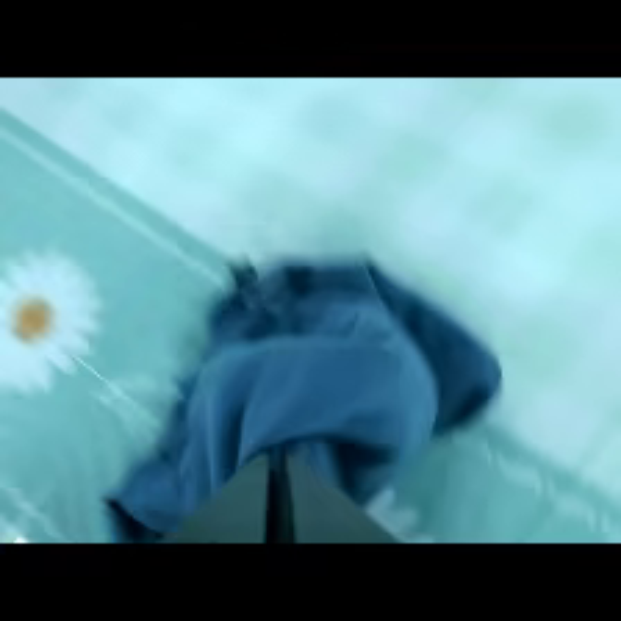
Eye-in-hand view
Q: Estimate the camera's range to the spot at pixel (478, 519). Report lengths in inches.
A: 15.8 inches.
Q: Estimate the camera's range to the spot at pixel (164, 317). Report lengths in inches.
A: 19.8 inches.
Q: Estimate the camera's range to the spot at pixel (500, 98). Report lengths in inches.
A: 18.6 inches.
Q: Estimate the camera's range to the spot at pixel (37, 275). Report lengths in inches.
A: 21.4 inches.
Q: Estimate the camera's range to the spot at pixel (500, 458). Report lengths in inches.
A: 16.0 inches.
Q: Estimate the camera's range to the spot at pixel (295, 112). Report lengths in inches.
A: 19.8 inches.
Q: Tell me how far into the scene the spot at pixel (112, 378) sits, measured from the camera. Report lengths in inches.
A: 19.8 inches.
